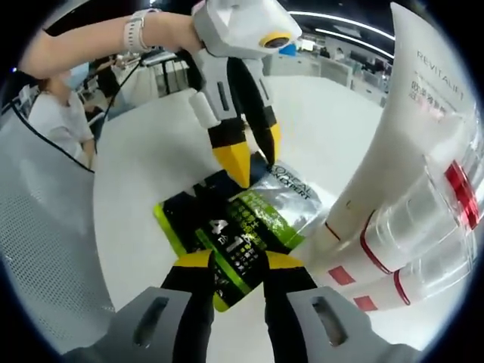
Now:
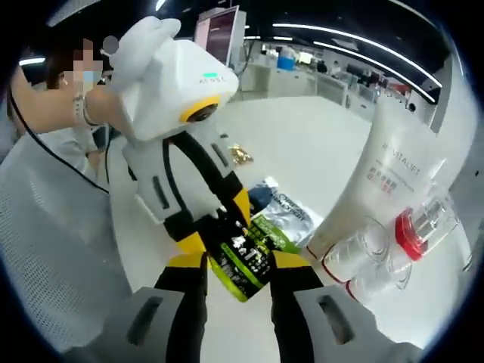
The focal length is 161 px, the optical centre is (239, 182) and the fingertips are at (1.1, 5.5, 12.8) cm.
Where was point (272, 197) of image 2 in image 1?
[267, 170]
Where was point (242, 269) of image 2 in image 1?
[222, 265]
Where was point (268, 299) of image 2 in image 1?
[262, 299]
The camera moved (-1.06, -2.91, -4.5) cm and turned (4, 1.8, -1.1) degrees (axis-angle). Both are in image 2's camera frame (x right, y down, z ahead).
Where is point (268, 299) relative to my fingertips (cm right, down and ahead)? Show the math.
Match in image 1: (262, 299)
Lens distortion: too large to triangulate
Depth by eye: about 13.9 cm
Right of the camera: about 3.2 cm
Down from the camera: about 12.7 cm
From the fingertips = (right, down, depth) - fingertips = (3.2, 12.7, 13.9) - (1.1, 5.5, 12.8) = (2.1, 7.2, 1.1) cm
Is that point where the fingertips would close? no
